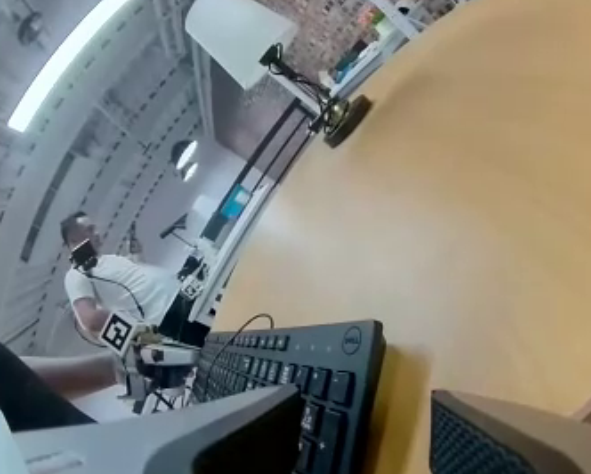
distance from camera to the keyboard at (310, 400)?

Around 5.6 in.

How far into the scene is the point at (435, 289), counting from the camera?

Around 5.1 in.

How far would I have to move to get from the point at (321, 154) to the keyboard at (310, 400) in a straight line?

Around 23.9 in.

